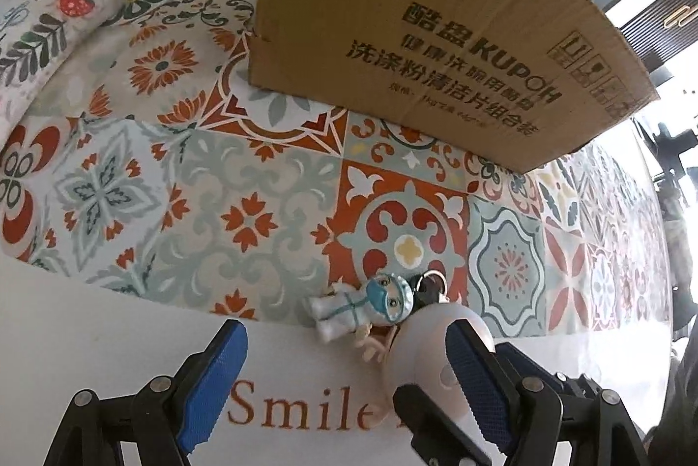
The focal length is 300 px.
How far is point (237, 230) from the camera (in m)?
0.150
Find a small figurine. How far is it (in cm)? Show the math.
Pixel: (384, 303)
Endpoints: (316, 327), (407, 282)
Size in pixels = √((407 − 316)² + (327 − 282)²) = 102 px
Real size ≈ 4.8 cm
Distance = focal length × real size ÷ size in pixels = 300 × 4.8 ÷ 102 = 14.1 cm
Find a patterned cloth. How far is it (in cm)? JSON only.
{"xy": [159, 178], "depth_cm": 14.1}
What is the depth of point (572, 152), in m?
0.176
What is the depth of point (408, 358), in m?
0.136
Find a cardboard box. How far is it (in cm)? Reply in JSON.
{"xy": [430, 20], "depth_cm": 10.9}
